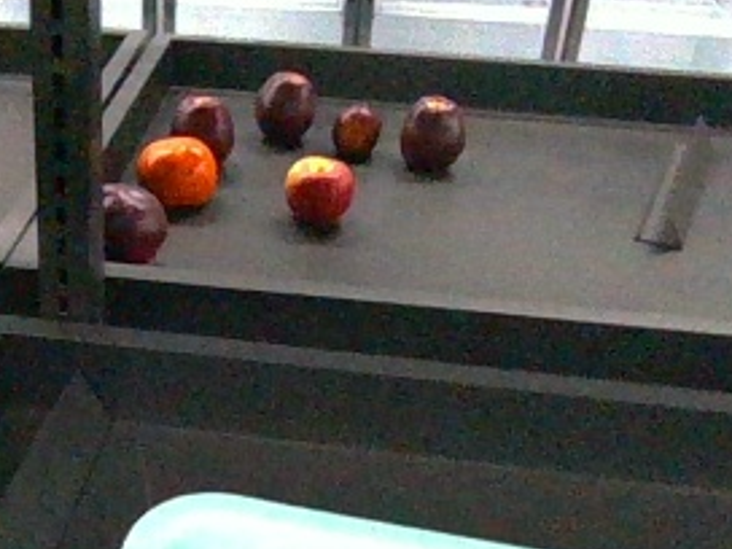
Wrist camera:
What's the 3D distance the spot at pixel (76, 30) to the spot at pixel (375, 450) in inches? Roughly is fine. About 15 inches apart.
What's the 3D distance the spot at pixel (370, 130) to the spot at pixel (114, 222) in inches? Roughly is fine. About 18 inches apart.
What's the 3D distance the spot at pixel (20, 254) to the spot at pixel (380, 431) in inches? Roughly is fine. About 14 inches apart.
